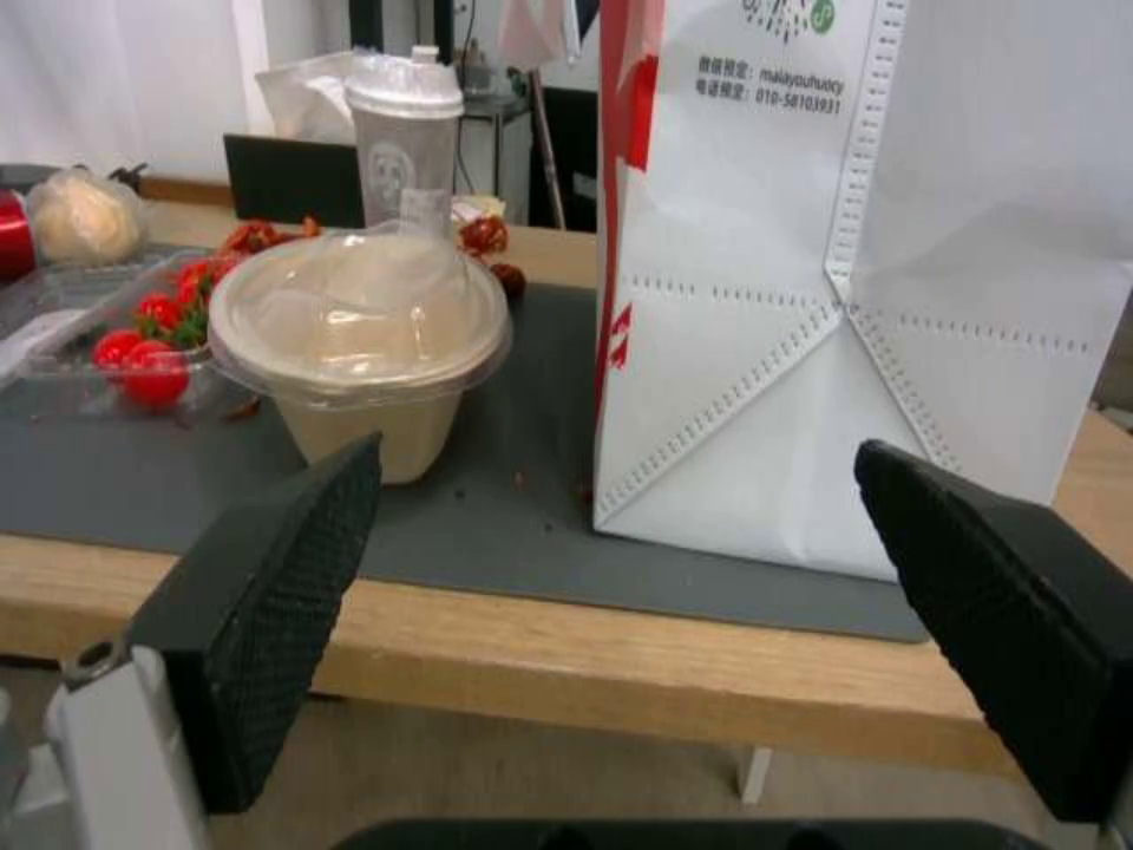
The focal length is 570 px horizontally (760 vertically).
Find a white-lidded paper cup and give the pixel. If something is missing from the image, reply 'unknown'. <404, 136>
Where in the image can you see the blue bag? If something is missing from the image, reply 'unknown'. unknown
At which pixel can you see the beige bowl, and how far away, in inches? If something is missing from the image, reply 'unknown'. <360, 342>, 11.0 inches
